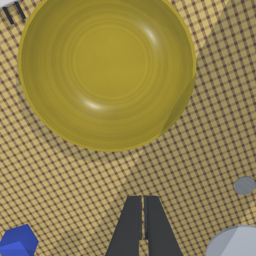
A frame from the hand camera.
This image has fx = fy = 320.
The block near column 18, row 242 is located 11.2 inches from the end effector's fingertips.
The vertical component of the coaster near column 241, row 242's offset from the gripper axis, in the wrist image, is 8.1 inches down.
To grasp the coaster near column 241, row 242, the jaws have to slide right.
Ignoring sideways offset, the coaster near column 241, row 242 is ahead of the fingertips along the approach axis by 7.8 inches.
